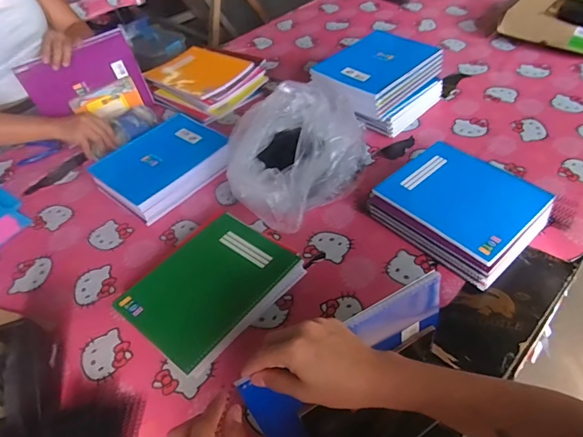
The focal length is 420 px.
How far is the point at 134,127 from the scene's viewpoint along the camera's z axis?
3.567ft

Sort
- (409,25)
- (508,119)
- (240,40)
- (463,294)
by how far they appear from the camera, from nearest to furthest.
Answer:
(463,294) < (508,119) < (409,25) < (240,40)

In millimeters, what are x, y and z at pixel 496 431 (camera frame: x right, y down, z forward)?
(184, 191, 347)

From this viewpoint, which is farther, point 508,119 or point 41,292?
point 508,119

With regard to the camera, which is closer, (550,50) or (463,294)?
(463,294)

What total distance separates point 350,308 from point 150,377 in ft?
1.093

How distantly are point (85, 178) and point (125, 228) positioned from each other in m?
0.237

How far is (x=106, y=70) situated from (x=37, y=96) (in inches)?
6.63

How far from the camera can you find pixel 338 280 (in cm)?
73.2

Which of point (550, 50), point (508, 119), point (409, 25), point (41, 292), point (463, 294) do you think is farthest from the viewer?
point (409, 25)

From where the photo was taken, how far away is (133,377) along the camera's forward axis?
26.58 inches

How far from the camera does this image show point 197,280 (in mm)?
731

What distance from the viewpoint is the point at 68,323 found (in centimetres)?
76.7

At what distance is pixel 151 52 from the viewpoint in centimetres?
241.7

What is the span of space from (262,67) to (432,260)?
0.785 m

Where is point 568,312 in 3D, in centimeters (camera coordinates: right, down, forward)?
(107.9, 36.6, 149.5)

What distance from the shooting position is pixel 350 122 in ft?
2.886

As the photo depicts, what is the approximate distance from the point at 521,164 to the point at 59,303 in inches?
37.51

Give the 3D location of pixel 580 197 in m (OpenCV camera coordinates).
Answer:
(0.582, -0.042, 0.780)

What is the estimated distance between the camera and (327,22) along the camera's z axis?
150.1 centimetres

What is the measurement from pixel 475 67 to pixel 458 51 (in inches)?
4.31

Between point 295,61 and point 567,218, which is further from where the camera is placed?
point 295,61

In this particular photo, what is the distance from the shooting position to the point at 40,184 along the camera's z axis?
1.086 metres
